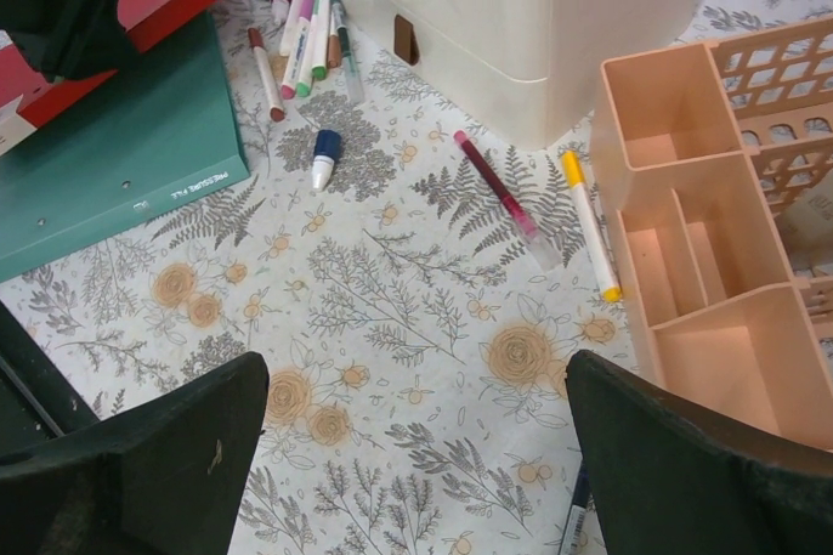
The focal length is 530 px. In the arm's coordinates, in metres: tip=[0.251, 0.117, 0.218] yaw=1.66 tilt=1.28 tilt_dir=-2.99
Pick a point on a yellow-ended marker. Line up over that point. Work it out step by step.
Yellow-ended marker: pixel (573, 170)
Where the gripper would land: (487, 449)
Error right in the picture: about 0.076 m
Error up in the picture: about 0.198 m
Picture right, in the arm's axes = (cos(yaw), sin(yaw)) = (cos(1.66), sin(1.66)) = (-0.089, 0.996)
Picture up, in the arm's axes = (-sin(yaw), cos(yaw)) = (-0.996, -0.089)
Move = error right * picture right + error up * picture up = 0.076 * (-0.089, 0.996) + 0.198 * (-0.996, -0.089) = (-0.204, 0.058) m
New position = tip + move = (0.251, 0.117) + (-0.204, 0.058) = (0.047, 0.175) m
Distance to move = sqrt((-0.204)^2 + 0.058^2) = 0.212 m
Lined up to begin with (within 0.02 m)? 0.212 >= 0.02, so no
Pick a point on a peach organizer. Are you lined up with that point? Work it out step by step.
Peach organizer: pixel (691, 200)
Where the gripper would land: (487, 449)
Error right in the picture: about 0.140 m
Error up in the picture: about 0.141 m
Picture right, in the arm's axes = (cos(yaw), sin(yaw)) = (cos(1.66), sin(1.66)) = (-0.089, 0.996)
Picture up, in the arm's axes = (-sin(yaw), cos(yaw)) = (-0.996, -0.089)
Move = error right * picture right + error up * picture up = 0.140 * (-0.089, 0.996) + 0.141 * (-0.996, -0.089) = (-0.153, 0.127) m
New position = tip + move = (0.251, 0.117) + (-0.153, 0.127) = (0.098, 0.244) m
Distance to move = sqrt((-0.153)^2 + 0.127^2) = 0.199 m
Lined up (within 0.02 m)? 0.199 >= 0.02, so no
